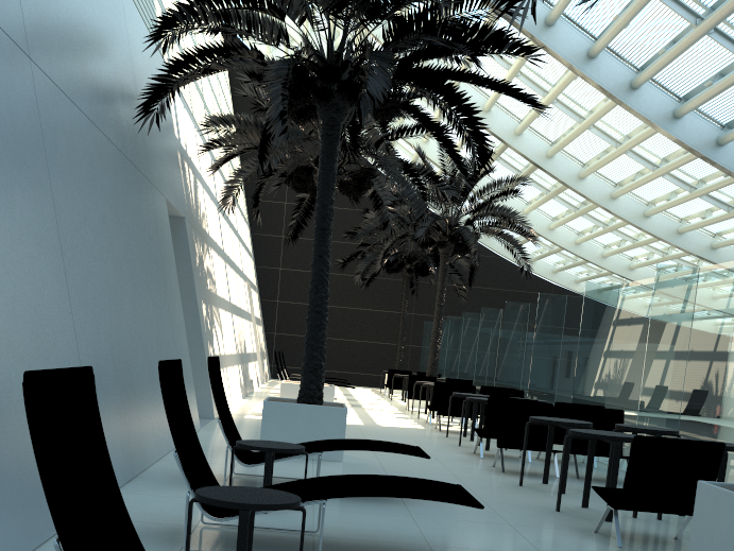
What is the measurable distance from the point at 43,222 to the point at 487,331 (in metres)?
16.7

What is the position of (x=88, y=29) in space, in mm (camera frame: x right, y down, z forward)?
(-2725, -2357, 9638)

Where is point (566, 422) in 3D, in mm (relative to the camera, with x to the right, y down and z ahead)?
(2135, 1551, 9832)

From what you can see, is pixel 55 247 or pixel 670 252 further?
pixel 670 252

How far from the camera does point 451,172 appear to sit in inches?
943

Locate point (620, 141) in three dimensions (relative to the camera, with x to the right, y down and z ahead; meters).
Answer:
(5.47, -2.80, 21.08)

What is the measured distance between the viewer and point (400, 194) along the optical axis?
78.1 ft

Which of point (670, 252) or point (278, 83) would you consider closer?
point (278, 83)

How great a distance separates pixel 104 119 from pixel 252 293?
858 inches

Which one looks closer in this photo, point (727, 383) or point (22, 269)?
point (22, 269)

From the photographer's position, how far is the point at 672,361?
36.3 feet

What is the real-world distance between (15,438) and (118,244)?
4.30 metres

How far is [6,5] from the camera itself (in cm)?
674

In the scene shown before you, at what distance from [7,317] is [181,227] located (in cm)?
990

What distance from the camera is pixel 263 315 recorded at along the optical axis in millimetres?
35937

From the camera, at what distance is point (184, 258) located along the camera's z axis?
600 inches

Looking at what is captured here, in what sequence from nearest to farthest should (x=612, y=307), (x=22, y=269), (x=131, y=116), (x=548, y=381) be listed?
(x=22, y=269)
(x=131, y=116)
(x=612, y=307)
(x=548, y=381)

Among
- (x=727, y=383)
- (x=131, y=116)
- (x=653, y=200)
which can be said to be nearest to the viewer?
(x=727, y=383)

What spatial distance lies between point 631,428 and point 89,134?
6235 mm

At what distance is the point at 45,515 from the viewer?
543 cm

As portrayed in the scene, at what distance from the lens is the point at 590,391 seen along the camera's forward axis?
1385 centimetres

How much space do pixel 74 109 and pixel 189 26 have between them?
2.38 meters

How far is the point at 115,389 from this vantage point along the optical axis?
799 centimetres
